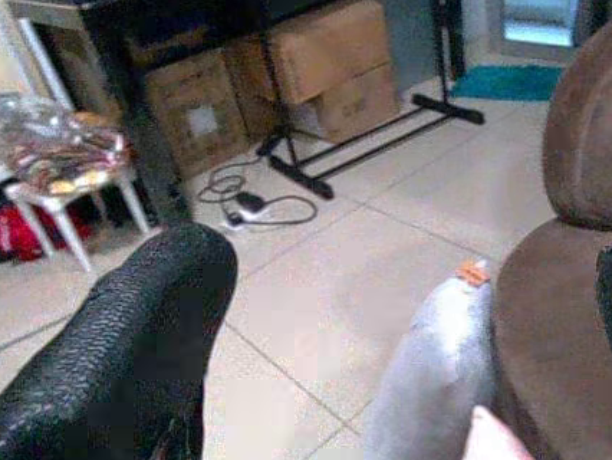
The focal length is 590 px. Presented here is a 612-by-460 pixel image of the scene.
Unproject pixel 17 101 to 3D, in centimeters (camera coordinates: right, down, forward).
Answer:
(-77.7, -35.0, 166.7)

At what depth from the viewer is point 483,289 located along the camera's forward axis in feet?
2.644

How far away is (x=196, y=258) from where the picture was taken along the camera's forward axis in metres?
0.090

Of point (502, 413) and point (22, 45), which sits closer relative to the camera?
point (502, 413)

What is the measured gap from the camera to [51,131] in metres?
1.518

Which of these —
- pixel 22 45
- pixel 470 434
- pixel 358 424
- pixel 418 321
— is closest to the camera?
pixel 470 434

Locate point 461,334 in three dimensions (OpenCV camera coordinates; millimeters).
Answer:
(198, 133, 729)

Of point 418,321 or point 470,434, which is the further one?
point 418,321

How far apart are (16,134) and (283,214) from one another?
72.0 cm

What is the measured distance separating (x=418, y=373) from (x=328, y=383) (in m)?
0.474

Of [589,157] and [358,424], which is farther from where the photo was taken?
[358,424]

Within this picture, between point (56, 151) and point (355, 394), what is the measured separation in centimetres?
98.2

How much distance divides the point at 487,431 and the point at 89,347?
682 millimetres

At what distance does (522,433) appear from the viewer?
25.81 inches

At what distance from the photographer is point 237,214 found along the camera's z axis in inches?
66.89

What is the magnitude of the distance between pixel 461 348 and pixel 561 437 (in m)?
0.162

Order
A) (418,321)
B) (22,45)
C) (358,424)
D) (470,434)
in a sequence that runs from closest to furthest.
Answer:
(470,434) < (418,321) < (358,424) < (22,45)

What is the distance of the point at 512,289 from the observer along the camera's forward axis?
0.748 meters

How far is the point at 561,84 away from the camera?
779 millimetres

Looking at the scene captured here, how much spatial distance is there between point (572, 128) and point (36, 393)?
0.805 m

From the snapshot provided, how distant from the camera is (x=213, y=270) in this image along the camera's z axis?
0.313 ft

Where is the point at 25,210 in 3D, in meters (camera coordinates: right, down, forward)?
(-0.778, -0.055, 1.718)

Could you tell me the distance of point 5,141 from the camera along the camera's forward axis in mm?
1608
